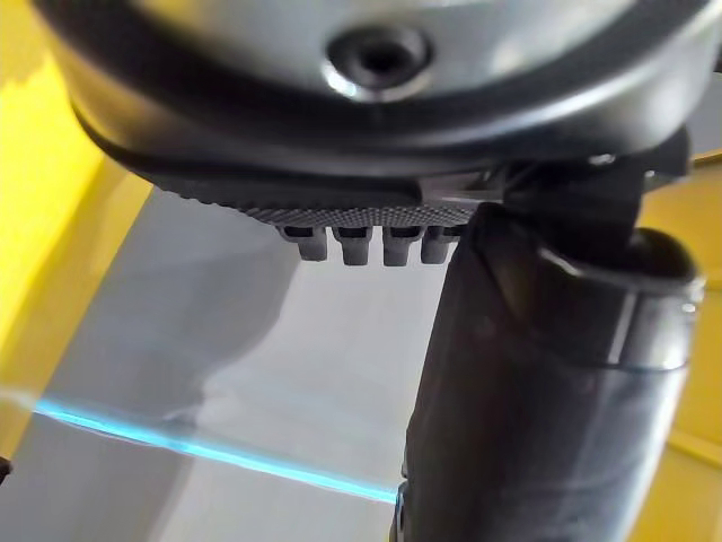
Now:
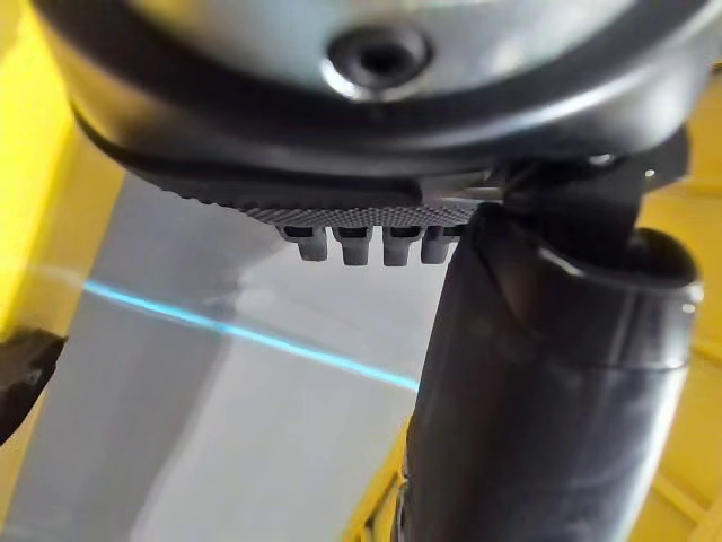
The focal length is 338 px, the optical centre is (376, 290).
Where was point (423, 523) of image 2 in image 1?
on the gripper
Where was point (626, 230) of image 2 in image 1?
on the gripper
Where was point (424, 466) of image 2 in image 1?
on the gripper
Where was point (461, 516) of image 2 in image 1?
on the gripper
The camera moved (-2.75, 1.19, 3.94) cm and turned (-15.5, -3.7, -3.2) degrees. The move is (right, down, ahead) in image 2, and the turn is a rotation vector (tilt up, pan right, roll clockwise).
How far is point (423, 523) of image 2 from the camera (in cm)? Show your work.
In image 1: it moves with the camera, so can't triangulate
Estimated depth ≈ 6.9 cm
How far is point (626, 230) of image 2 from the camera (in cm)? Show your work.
In image 1: it moves with the camera, so can't triangulate
Estimated depth ≈ 5.1 cm
